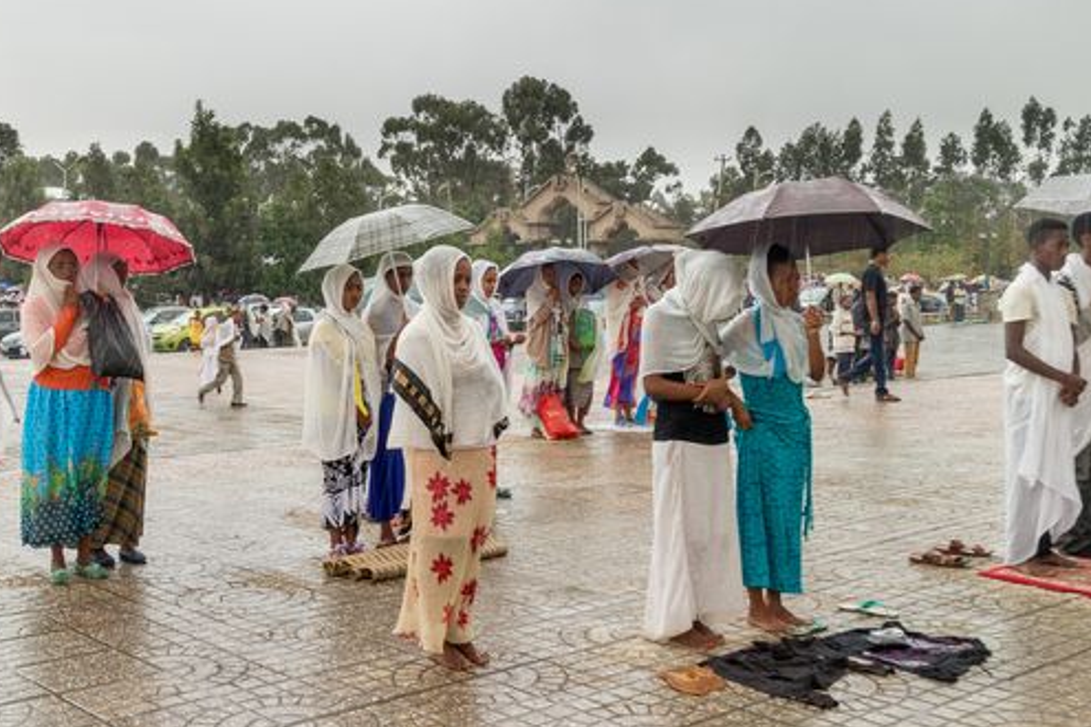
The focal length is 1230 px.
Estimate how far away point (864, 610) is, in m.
5.535
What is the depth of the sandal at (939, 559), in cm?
638.3
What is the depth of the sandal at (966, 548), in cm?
657.4
